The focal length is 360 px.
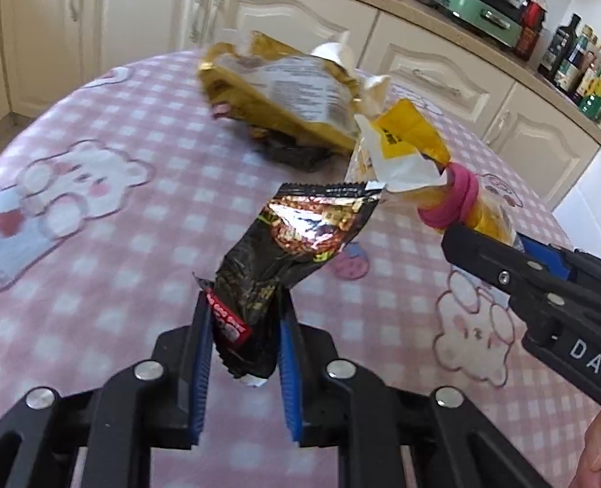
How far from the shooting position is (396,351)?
0.192 meters

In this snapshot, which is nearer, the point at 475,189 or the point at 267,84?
the point at 475,189

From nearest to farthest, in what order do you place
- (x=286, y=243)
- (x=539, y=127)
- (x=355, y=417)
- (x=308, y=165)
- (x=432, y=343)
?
(x=355, y=417)
(x=286, y=243)
(x=432, y=343)
(x=308, y=165)
(x=539, y=127)

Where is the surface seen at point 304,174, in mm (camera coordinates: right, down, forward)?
(4, -52, 265)

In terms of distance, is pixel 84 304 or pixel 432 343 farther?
pixel 432 343

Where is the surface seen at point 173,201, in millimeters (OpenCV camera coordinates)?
(-78, -25, 208)

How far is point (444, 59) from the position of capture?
761mm

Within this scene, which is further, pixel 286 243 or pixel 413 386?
pixel 413 386

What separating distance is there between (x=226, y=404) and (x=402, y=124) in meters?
0.147

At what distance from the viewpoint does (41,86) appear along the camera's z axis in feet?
3.085

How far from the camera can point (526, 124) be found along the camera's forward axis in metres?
0.833

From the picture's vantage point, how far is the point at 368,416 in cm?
7.0

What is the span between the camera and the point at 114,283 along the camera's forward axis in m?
0.161

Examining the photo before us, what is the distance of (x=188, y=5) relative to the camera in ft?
2.404

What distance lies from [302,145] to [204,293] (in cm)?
16.1

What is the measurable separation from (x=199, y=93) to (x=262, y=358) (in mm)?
266

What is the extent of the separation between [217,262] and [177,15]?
0.868 m

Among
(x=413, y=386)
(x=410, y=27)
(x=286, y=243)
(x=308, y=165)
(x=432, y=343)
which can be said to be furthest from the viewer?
(x=410, y=27)

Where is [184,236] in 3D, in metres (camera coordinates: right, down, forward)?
(-0.065, -0.004, 0.195)

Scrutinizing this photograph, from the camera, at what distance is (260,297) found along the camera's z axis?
0.373 feet

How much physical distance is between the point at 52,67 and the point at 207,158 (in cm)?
112.3

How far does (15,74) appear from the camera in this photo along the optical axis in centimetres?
89.7

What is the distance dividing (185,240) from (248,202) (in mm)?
53
